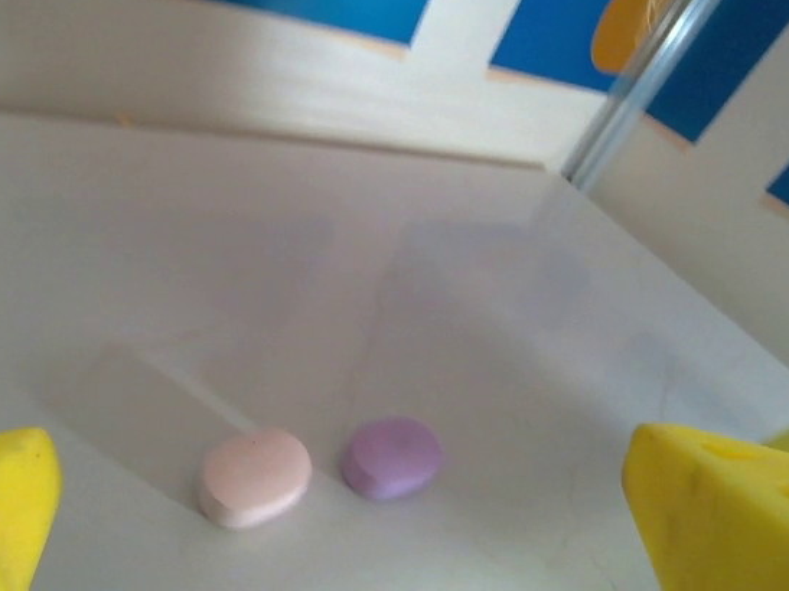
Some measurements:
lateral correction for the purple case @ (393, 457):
3.4 cm right
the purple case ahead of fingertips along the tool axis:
18.1 cm
